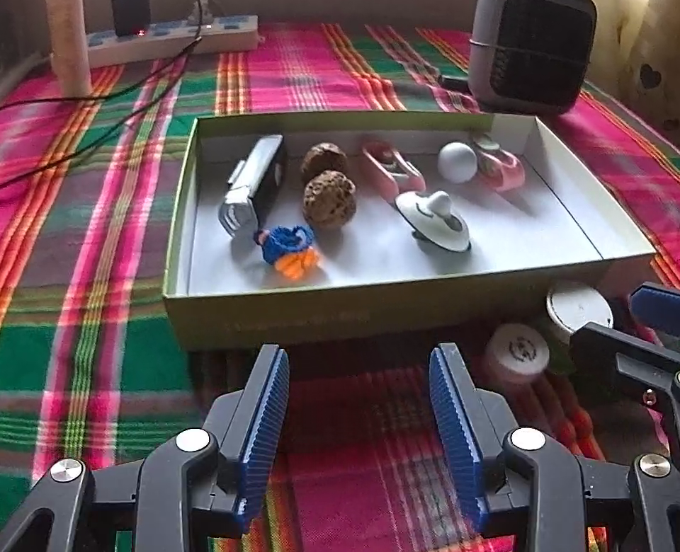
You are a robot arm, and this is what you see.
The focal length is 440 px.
Guess how far the blue-and-orange trinket near (291, 248) is from the lens. No need to be exact. Write numbers in words. nineteen centimetres
I need to know if the point at (430, 158) is closer than 10 centimetres to the camera. Yes or no? no
11 centimetres: is the pink clip near (389, 174) farther than that from the camera? Yes or no? yes
Camera distance of the point at (154, 255)? No need to be exact. Write numbers in words. twenty-two centimetres
What's the z-distance of the plaid tablecloth near (5, 350) from the camera? No need to be exact. Write numbers in words. seventeen centimetres
Can you tell how far the green-sided box near (358, 312) is from the camera? No need to be exact. Write numbers in words. seventeen centimetres
More than 50 centimetres between the camera and the white round toy near (437, 219)? Yes or no? no
the depth at the black flashlight near (253, 188)? No need to be exact. Write numbers in words. twenty-one centimetres
